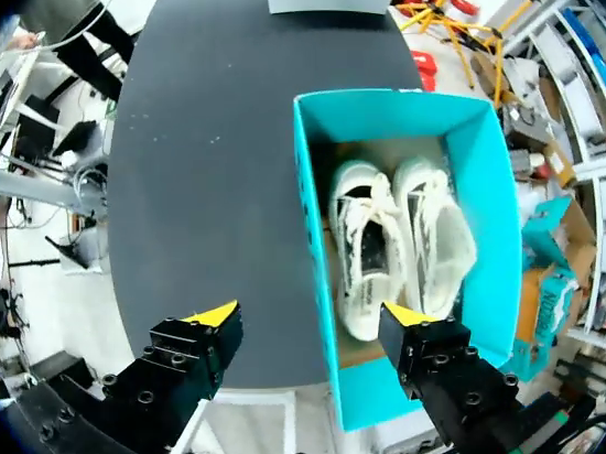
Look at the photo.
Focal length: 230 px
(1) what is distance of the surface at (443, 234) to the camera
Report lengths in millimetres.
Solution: Around 300 mm.
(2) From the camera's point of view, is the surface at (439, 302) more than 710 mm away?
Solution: No.
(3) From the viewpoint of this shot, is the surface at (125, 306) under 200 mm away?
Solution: No.
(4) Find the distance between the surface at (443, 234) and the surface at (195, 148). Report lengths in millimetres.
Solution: Around 425 mm.
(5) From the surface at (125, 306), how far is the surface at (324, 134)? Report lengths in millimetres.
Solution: Around 488 mm.
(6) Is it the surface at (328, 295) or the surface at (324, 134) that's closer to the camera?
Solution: The surface at (328, 295).
